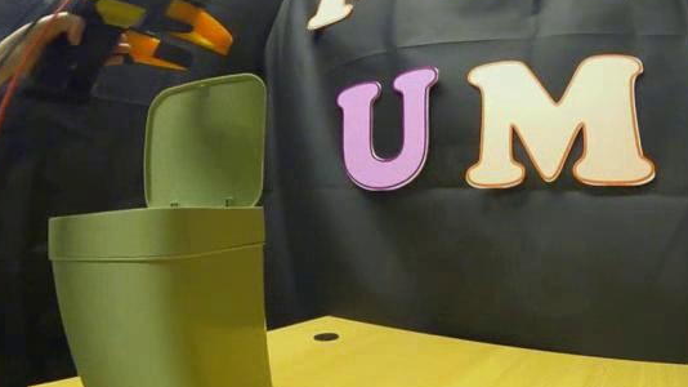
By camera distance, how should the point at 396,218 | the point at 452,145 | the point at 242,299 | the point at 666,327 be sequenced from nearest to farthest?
the point at 242,299 < the point at 666,327 < the point at 452,145 < the point at 396,218

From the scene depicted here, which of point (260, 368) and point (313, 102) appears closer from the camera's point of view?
point (260, 368)

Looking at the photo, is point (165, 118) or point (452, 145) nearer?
point (165, 118)

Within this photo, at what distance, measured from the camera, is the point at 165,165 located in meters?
0.52

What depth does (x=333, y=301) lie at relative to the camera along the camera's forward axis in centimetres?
104.6

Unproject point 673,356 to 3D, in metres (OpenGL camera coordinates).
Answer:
(0.535, -0.279, -0.486)

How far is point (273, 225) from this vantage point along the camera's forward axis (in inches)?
48.38

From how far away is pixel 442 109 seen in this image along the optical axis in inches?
33.60

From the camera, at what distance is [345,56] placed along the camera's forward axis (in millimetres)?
1082

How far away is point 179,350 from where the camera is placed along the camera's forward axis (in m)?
0.32

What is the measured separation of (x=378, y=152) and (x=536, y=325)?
54.4cm

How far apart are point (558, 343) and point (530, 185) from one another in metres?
0.34

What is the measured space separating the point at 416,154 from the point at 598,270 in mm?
453

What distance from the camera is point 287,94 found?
1.23m

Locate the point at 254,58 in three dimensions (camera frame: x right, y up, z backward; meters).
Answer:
(-0.308, 0.498, -1.276)

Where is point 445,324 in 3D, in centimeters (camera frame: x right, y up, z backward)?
(20.5, -30.1, -80.7)

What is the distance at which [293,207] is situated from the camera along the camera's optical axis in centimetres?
116.8

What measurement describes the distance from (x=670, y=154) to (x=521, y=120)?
0.28m

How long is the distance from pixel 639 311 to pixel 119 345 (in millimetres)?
734

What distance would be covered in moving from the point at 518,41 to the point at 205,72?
82.9cm

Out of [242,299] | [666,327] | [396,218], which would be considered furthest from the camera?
[396,218]

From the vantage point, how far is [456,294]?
79.2 centimetres

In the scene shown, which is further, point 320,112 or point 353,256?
point 320,112
